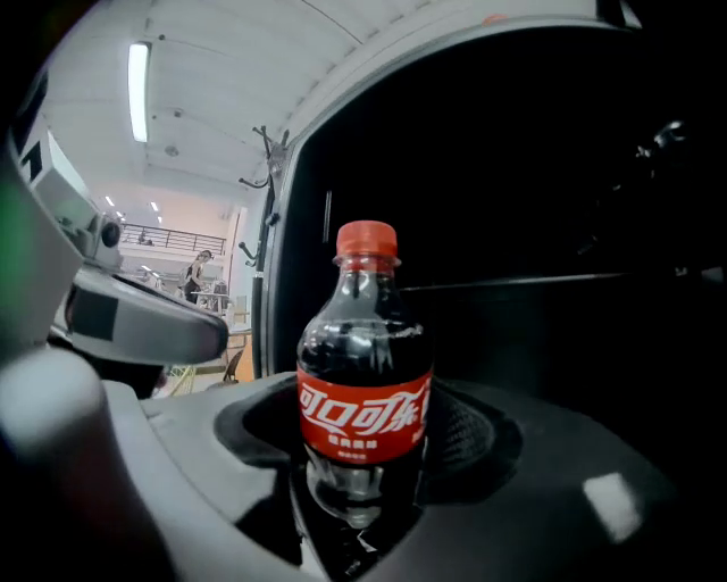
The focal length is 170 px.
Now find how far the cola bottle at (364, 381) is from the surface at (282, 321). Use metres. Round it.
0.10 m.

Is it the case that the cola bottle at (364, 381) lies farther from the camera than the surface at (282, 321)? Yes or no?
No.

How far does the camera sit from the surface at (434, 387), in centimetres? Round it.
7 cm.

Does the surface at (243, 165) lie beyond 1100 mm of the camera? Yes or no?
Yes.

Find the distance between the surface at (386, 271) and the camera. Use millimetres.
74 mm.

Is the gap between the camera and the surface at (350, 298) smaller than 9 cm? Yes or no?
Yes.

